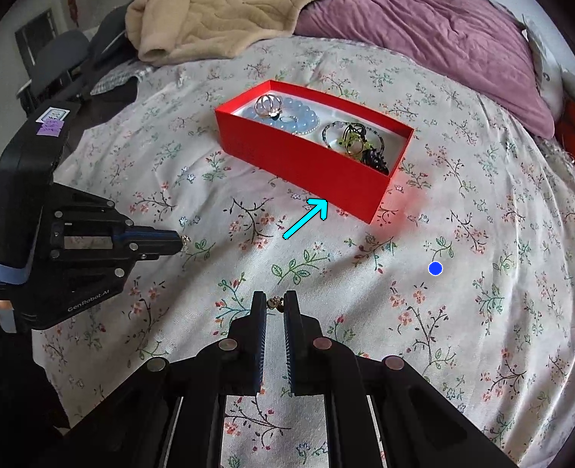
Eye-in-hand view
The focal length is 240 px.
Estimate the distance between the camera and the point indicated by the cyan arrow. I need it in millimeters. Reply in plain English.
The z-distance from the camera to the point indicated by the cyan arrow is 212 mm.

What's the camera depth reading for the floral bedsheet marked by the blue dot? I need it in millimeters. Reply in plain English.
From the lens, the floral bedsheet marked by the blue dot is about 166 mm away.

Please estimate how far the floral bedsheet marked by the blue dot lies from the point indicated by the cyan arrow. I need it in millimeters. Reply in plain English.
Straight-line distance, the floral bedsheet marked by the blue dot to the point indicated by the cyan arrow: 116 mm.

